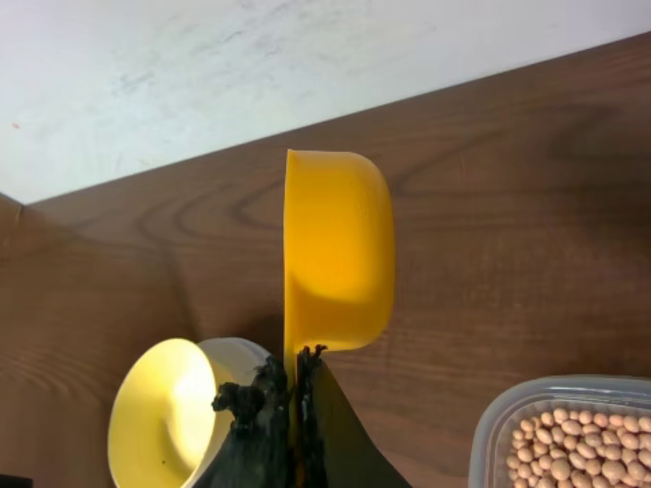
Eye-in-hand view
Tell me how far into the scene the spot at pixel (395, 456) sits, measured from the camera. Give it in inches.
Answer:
around 12.2 in
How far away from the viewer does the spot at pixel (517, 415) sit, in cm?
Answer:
around 22.8 cm
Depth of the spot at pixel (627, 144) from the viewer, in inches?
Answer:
around 12.9 in
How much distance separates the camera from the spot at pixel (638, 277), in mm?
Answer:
around 288 mm
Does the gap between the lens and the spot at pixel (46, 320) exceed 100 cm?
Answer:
no
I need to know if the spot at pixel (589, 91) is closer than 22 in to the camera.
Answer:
yes
